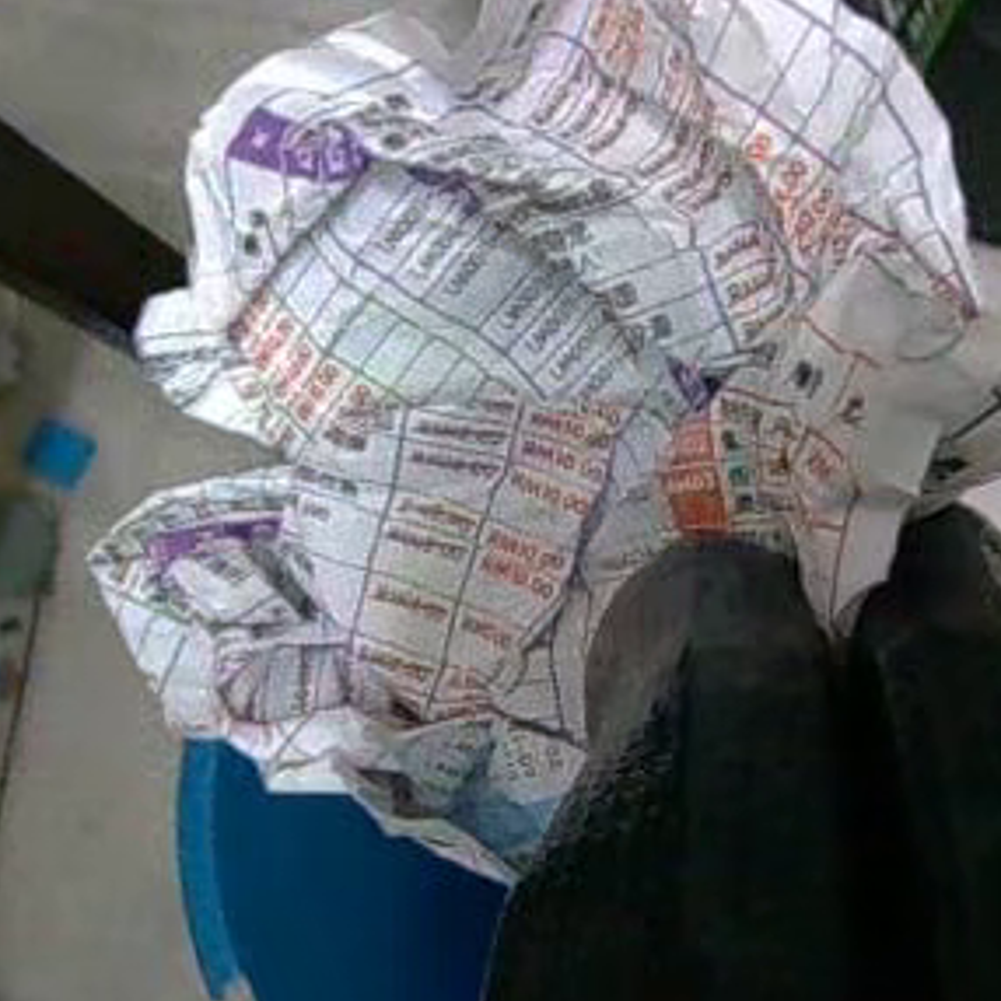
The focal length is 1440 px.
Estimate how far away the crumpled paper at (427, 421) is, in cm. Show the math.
True size ~ 8.0 cm
Edge pixels: (134, 653), (898, 50)
Size in pixels = sqrt((898 - 134)**2 + (653 - 50)**2) = 973 px
Depth = focal length * true size / size in pixels = 1440 * 8.0 / 973 = 11.8 cm
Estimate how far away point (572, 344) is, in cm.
11.7
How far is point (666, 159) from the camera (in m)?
0.107
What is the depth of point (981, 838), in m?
0.061
